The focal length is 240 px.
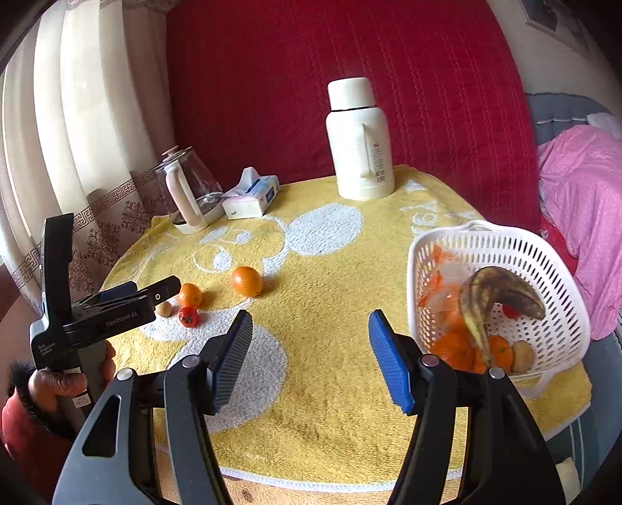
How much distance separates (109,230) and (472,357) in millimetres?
1040

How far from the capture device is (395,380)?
0.07 m

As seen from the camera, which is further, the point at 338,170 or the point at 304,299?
the point at 338,170

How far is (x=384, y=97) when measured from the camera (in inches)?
30.33

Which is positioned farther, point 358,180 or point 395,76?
point 395,76

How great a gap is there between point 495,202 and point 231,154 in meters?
1.22

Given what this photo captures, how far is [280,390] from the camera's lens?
19.1 cm

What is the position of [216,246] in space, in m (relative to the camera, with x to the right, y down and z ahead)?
(-0.171, -0.017, 0.425)

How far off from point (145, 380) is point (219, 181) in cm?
114.8

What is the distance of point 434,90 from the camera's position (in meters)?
0.70

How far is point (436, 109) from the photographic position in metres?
0.73

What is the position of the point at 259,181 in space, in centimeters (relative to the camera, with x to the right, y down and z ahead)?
(-11.5, -17.5, 54.0)

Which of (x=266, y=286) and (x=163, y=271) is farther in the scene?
(x=163, y=271)

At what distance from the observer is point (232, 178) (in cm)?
105.2

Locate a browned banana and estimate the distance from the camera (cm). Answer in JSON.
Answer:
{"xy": [498, 291], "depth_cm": 14.0}

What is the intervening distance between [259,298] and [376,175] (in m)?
0.31

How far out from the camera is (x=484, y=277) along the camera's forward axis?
0.475 feet

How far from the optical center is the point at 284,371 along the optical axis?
8.20 inches
